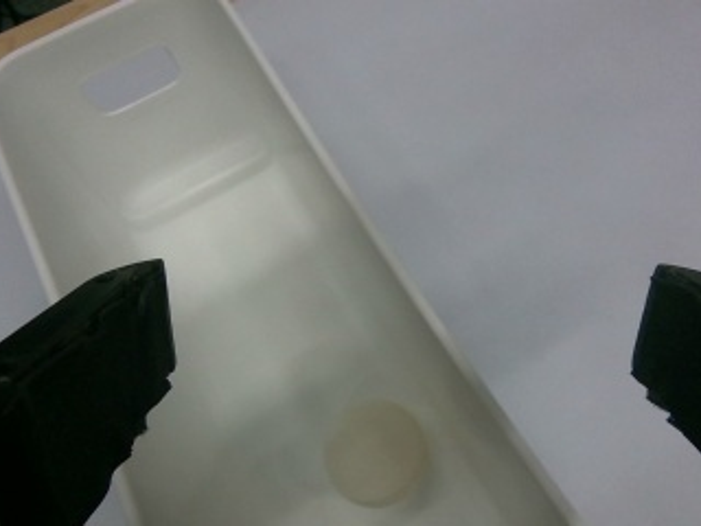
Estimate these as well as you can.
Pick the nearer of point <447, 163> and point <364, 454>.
point <364, 454>
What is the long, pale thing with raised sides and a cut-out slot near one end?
It looks like a plastic tray or bin with a handle hole.
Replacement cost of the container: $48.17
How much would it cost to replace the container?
$48.17
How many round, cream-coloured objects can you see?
There is one round, cream-coloured object.
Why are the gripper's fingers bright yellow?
They aren't yellow; they're black.
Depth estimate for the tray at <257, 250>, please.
24.1 cm
